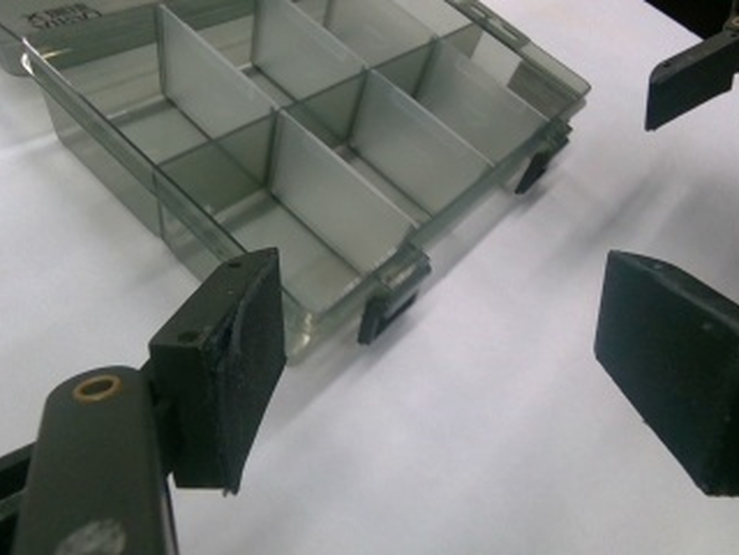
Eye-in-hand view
Which is further off, the point at (488, 220) or the point at (118, 213)?
=> the point at (488, 220)
What distance is there between the point at (705, 126) and the point at (278, 174)? Roughly is fine.
=> ~32cm
What is the true 3D distance from the point at (548, 82) to the point at (118, 213)? Roughly is fine.
=> ~20cm
Nearer to camera: the point at (548, 82), or the point at (705, 126)?
=> the point at (548, 82)
